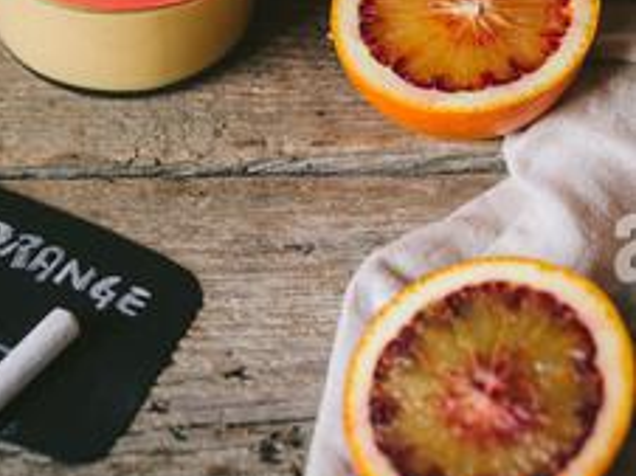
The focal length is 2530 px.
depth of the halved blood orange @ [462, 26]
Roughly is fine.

Estimated at 27 inches.

